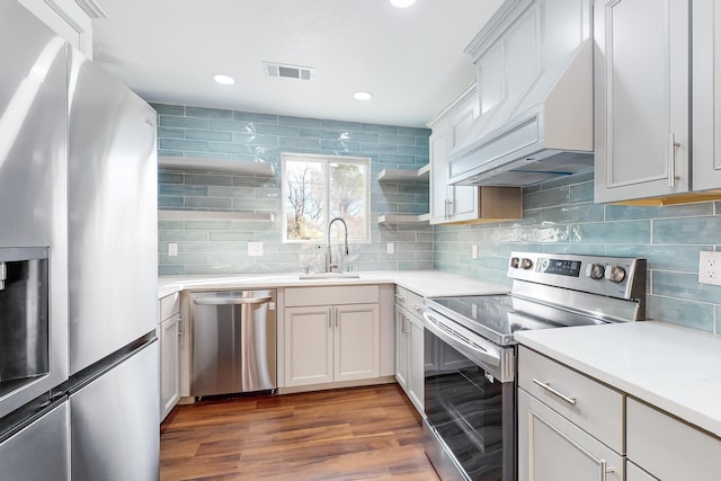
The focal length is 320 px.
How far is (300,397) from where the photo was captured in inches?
98.4

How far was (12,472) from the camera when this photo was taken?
0.69 m

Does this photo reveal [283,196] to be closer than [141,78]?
No

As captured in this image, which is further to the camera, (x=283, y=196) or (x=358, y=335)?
(x=283, y=196)

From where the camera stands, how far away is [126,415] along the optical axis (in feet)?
3.64

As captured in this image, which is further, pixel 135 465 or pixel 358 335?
pixel 358 335

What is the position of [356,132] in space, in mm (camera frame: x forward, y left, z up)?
(3238, 40, 1093)

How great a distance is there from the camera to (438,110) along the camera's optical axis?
115 inches

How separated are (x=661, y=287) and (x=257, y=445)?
2.18 meters

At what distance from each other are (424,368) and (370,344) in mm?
711

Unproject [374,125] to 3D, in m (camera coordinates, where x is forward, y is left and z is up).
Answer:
(3.28, -0.14, 1.18)

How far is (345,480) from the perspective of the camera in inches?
64.1

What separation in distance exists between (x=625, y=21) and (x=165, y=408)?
3005 millimetres

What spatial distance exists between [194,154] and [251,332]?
5.52 ft

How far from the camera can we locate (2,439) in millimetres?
667

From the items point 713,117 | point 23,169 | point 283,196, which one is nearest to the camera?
point 23,169

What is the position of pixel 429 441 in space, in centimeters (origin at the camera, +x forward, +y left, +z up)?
(175, -38, -110)

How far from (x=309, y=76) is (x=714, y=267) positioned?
239 centimetres

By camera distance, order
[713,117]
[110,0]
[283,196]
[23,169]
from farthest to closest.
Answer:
[283,196] > [110,0] > [713,117] > [23,169]

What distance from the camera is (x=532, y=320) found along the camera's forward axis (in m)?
1.39

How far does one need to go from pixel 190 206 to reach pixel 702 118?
317 centimetres

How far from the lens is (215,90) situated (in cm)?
258

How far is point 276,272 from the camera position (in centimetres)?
306
